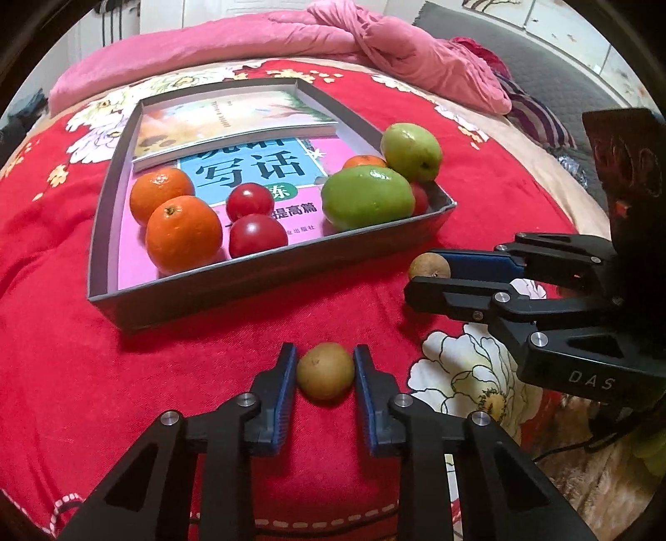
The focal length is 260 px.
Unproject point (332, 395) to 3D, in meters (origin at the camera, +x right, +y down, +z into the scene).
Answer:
(0.002, 0.049, 0.106)

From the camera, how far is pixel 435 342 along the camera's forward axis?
0.454 feet

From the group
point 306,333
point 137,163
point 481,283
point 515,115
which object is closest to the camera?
point 481,283

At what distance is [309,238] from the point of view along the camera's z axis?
15.3 cm

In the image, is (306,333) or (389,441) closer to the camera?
(389,441)

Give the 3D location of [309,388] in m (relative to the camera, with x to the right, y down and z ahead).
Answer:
(-0.008, 0.045, 0.106)

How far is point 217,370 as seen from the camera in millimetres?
107

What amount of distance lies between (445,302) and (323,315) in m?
0.062

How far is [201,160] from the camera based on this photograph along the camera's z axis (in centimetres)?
17.5

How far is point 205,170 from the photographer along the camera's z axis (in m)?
0.170

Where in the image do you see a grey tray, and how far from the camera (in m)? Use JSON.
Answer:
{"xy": [266, 286], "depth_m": 0.129}

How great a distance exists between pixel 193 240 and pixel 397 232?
0.107 meters

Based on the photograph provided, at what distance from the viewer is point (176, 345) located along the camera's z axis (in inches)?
4.18

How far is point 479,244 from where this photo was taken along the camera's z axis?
18.6 cm

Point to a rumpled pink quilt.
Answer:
[374,45]

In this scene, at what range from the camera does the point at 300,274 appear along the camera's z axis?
0.445 feet

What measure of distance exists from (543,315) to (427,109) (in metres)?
0.412

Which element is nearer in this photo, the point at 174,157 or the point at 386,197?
the point at 386,197

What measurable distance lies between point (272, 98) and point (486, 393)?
37.1 centimetres
